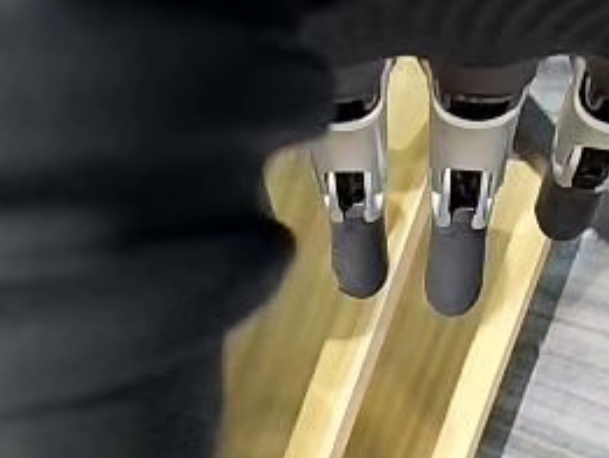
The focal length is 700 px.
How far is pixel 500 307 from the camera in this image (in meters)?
0.538

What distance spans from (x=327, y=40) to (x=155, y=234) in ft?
0.098

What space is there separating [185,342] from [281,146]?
17 millimetres

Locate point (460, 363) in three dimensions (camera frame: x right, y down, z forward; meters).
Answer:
(0.124, 0.106, 0.542)

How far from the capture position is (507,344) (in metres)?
0.534

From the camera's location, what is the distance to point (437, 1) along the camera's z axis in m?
0.071

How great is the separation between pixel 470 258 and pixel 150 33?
0.134 meters

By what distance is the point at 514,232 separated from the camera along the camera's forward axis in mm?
541

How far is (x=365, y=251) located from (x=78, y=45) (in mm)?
121

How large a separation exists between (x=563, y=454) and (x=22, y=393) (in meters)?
0.600

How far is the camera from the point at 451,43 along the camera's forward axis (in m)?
0.080

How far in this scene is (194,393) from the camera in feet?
0.195

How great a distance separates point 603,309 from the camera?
582 mm

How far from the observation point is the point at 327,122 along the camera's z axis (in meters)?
0.065

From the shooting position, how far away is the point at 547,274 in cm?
62.6

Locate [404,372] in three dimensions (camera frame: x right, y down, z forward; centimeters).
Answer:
(8.2, 11.8, 56.3)

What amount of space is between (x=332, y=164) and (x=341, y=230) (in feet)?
0.086

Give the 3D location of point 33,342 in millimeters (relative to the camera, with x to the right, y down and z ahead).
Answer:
(-18, 8, 49)
